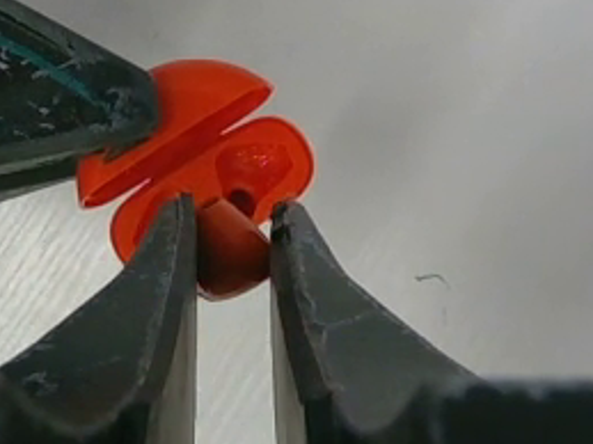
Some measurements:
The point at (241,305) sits 11.9 inches from the camera.
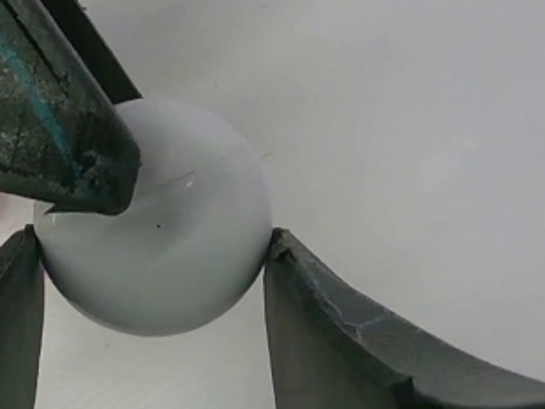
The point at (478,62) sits 12.6 inches from the camera.
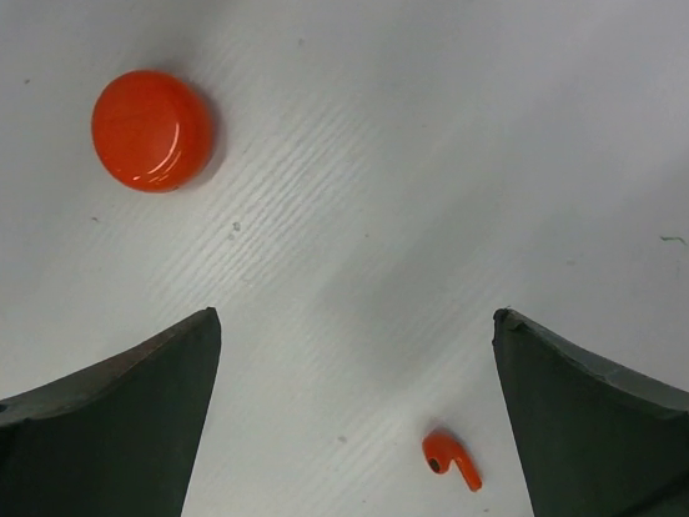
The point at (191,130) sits 7.7 inches from the camera.
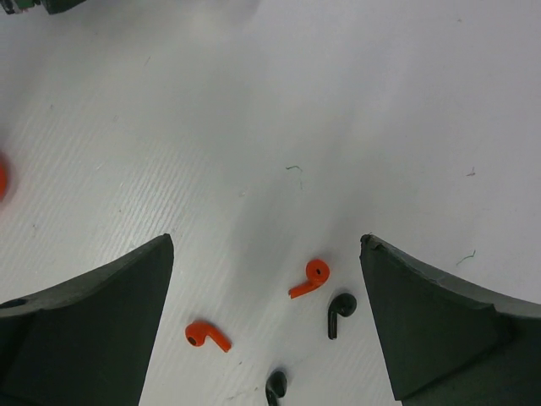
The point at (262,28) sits 8.8 inches from the camera.
